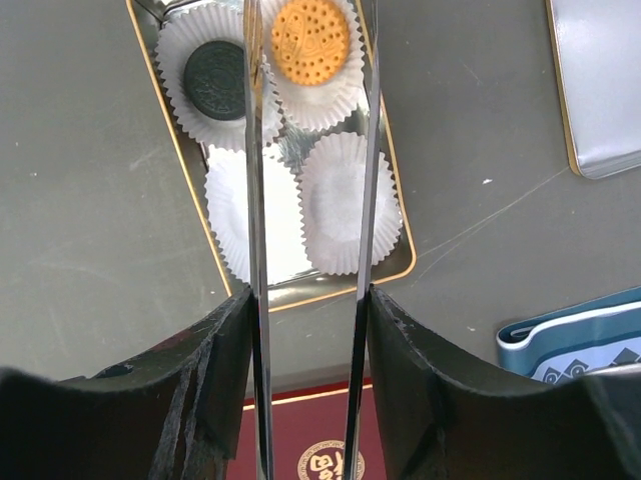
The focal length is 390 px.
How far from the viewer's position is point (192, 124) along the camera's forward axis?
23.0cm

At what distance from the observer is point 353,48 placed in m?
0.225

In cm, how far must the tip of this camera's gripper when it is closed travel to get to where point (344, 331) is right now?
15.8

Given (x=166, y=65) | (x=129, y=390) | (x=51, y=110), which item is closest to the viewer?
(x=129, y=390)

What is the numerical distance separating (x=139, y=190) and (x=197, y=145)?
0.065 meters

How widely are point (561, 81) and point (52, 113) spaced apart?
333mm

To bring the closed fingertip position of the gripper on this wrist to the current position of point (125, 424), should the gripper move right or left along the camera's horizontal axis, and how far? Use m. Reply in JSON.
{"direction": "left", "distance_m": 0.021}

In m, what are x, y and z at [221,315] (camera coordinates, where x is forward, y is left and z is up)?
(0.111, 0.028, -0.020)

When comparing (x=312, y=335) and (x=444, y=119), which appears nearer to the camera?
(x=444, y=119)

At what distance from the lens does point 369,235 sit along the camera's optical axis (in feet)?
0.833

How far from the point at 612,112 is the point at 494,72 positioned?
0.289ft

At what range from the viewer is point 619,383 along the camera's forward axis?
34mm

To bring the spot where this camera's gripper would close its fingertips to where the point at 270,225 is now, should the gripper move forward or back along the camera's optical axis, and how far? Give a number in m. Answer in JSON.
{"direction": "forward", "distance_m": 0.095}

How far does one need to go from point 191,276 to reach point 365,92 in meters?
0.173

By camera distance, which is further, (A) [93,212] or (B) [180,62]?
(A) [93,212]

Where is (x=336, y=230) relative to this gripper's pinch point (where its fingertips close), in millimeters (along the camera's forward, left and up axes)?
(117, -14, 29)

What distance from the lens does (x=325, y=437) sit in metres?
0.318

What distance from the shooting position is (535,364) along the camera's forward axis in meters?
0.296

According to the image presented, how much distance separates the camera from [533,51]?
9.95 inches

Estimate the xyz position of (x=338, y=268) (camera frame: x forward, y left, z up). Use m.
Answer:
(0.258, -0.012, -0.016)

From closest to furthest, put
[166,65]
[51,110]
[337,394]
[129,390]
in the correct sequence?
1. [129,390]
2. [166,65]
3. [51,110]
4. [337,394]

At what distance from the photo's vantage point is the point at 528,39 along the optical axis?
0.251m

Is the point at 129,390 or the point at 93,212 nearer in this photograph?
the point at 129,390

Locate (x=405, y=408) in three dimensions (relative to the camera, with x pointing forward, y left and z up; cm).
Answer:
(8.7, -1.9, -3.7)

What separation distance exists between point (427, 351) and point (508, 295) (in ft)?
0.787

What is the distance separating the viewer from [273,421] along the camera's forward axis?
0.312 m

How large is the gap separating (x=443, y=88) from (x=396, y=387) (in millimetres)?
220
